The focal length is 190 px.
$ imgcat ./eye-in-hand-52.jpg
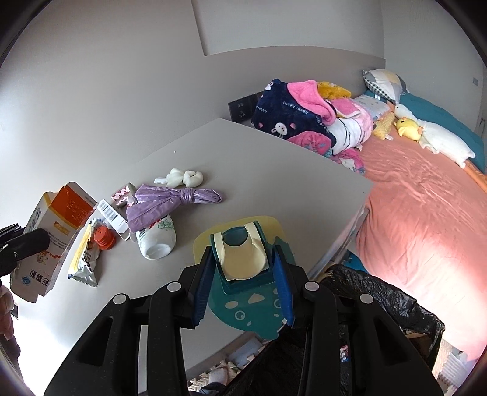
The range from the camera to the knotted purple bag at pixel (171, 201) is 27.9 cm.
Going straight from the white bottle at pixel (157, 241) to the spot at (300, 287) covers 20.8 cm.
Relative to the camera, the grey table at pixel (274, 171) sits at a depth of 34.1 cm.
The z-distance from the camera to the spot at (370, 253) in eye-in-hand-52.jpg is 68.5 cm.
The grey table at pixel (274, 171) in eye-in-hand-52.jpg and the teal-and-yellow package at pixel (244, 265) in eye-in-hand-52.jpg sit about 26.1 cm from each other.
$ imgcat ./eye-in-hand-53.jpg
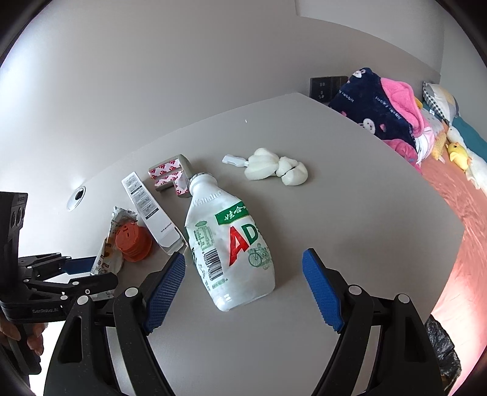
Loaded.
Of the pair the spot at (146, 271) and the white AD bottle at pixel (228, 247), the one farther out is the spot at (146, 271).
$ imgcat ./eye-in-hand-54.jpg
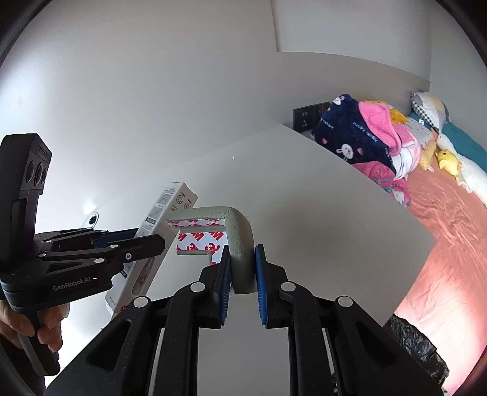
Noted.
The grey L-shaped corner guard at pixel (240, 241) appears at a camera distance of 11.1 cm.
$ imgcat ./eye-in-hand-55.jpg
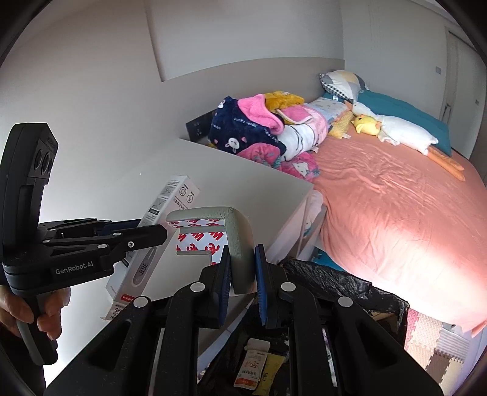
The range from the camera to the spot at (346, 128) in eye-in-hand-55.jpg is 108.6 cm.
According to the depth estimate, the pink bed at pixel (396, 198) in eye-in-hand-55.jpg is 66.3 cm from the camera.
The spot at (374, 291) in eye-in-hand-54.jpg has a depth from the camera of 18.8 cm.
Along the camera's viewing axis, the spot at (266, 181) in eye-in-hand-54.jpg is 35.2 cm out.
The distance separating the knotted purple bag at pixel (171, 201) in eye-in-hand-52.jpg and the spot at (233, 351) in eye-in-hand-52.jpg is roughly 24.1 cm.
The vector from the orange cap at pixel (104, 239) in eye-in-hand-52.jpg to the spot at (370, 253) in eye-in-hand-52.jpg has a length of 93.9 cm.
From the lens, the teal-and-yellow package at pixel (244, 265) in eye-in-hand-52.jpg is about 10.7 cm away.
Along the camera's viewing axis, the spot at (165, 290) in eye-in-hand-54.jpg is 23.4 cm out.
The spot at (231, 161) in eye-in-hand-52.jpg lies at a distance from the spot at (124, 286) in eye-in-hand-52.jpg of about 31.0 cm.
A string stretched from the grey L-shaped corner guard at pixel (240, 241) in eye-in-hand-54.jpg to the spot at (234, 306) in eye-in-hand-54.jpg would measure 14.7 cm.
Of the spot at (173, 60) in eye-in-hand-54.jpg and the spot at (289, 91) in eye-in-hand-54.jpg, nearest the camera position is the spot at (173, 60) in eye-in-hand-54.jpg.
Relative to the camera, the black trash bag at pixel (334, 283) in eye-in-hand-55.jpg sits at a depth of 32.1 cm.
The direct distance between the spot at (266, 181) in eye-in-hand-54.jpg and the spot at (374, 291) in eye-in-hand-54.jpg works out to 26.6 cm.
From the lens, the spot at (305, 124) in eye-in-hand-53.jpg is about 31.0 cm away.
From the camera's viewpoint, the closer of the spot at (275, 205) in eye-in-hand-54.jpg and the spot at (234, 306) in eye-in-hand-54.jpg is the spot at (234, 306) in eye-in-hand-54.jpg.
